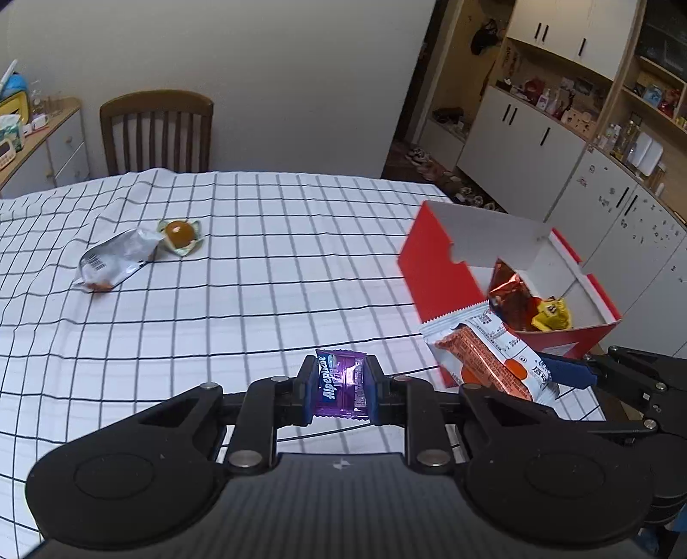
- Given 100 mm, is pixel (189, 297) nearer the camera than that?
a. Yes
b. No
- b.
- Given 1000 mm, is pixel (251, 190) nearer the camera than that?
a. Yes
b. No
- a.
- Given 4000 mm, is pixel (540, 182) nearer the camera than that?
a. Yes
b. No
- a.
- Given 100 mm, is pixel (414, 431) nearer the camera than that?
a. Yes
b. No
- a.
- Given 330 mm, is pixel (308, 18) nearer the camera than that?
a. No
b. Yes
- a.
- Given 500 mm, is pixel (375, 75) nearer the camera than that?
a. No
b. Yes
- a.
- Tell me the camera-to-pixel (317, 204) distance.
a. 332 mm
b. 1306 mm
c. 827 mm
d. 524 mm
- d.
